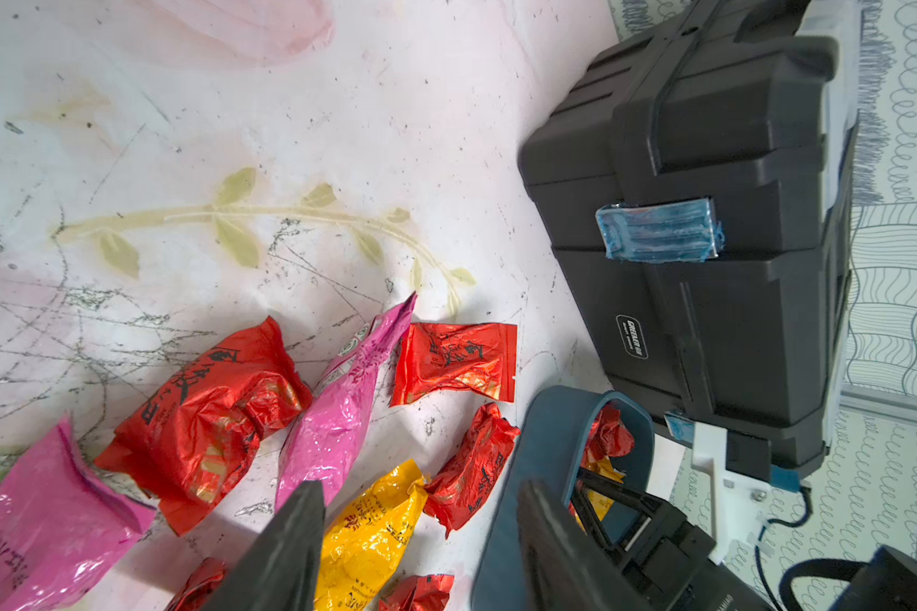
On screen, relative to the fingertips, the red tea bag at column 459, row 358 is higher.
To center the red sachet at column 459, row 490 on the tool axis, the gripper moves 2.8 centimeters right and 15.4 centimeters down.
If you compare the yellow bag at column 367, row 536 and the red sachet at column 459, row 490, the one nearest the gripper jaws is the yellow bag.
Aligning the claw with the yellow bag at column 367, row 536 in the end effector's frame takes 3.2 centimeters left and 13.7 centimeters down.
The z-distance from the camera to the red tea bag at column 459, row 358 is 27.4 centimeters.
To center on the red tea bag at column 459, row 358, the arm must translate right.
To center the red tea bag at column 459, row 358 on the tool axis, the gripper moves 2.8 centimeters right and 7.7 centimeters down.
